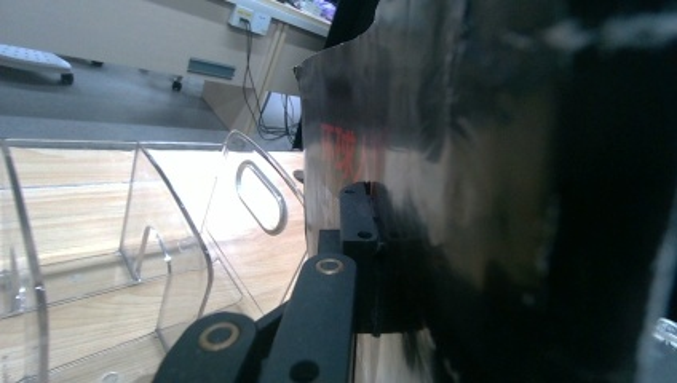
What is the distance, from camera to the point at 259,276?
1.254ft

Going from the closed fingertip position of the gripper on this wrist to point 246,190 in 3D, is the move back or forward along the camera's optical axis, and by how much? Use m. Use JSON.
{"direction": "forward", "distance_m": 0.200}

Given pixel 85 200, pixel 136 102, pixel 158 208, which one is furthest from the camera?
pixel 136 102

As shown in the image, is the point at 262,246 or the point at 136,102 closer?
the point at 262,246

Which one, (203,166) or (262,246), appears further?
(203,166)

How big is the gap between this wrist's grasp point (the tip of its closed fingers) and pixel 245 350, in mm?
66

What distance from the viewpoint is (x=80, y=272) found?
29.8 centimetres

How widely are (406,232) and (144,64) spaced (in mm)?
1623

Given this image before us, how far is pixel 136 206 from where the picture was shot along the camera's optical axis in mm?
286

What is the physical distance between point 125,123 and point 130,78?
0.529 meters

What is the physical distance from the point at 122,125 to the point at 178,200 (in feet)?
5.230

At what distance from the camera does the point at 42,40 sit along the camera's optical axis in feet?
3.821

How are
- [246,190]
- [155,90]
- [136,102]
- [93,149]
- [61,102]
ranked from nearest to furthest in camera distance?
[246,190] → [93,149] → [61,102] → [136,102] → [155,90]

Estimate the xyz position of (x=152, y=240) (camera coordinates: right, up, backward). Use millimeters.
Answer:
(-147, -38, -271)

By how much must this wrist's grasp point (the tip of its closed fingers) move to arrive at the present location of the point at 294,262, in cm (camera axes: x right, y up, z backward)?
(-6.4, -7.9, -31.1)

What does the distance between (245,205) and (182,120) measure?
1.698m

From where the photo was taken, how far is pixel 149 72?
2092 millimetres

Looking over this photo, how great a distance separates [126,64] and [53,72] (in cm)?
47.5

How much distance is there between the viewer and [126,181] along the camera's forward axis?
41.5 centimetres

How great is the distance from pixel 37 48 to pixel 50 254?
1287 mm

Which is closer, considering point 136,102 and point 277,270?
point 277,270

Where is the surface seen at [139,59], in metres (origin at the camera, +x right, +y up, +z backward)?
(-0.793, 0.526, -1.369)

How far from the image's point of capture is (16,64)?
1.442 metres

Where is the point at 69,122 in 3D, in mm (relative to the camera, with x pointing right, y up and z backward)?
(-1098, 284, -1400)

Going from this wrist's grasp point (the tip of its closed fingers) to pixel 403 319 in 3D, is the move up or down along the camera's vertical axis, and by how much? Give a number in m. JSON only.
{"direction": "down", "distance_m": 0.023}

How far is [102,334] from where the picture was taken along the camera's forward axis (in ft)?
0.876

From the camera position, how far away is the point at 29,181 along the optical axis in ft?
1.161
